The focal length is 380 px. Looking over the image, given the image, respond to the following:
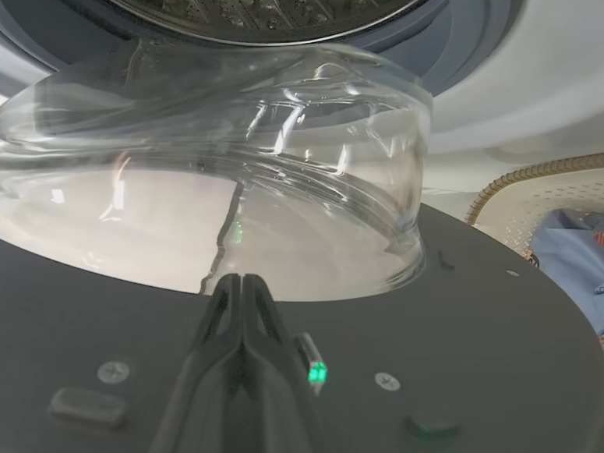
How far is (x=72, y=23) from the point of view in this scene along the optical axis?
281 millimetres

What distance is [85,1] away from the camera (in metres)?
0.30

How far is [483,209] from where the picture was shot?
1.492 ft

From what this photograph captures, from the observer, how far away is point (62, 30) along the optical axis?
0.27 meters

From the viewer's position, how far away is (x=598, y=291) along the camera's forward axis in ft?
1.38

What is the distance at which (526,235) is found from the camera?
48.0 centimetres
